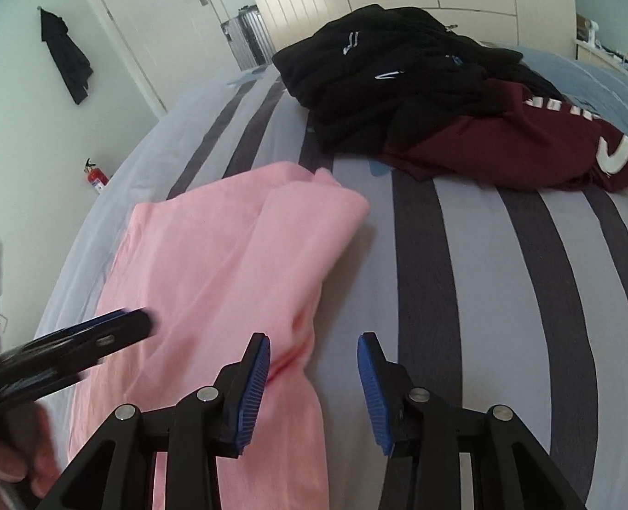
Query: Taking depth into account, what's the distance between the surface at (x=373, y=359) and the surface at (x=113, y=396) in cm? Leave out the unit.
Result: 24.7
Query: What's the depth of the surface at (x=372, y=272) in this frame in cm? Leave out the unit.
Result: 21.8
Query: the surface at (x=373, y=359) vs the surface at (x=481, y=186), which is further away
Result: surface at (x=481, y=186)
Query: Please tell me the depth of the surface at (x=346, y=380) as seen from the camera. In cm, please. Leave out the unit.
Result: 17.4
